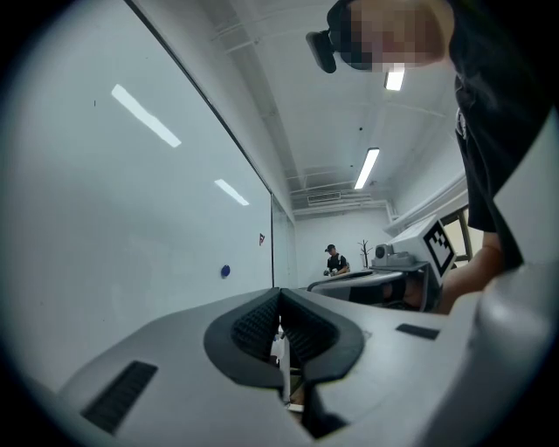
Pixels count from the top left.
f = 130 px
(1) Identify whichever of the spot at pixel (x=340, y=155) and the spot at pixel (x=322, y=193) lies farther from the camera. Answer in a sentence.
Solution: Between the spot at pixel (x=340, y=155) and the spot at pixel (x=322, y=193), the object deeper in the scene is the spot at pixel (x=322, y=193).
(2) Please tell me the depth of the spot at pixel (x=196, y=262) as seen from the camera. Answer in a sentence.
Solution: The distance between the lens and the spot at pixel (x=196, y=262) is 0.25 m.
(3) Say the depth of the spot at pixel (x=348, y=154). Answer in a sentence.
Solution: The distance from the camera to the spot at pixel (x=348, y=154) comes out to 2.55 m.
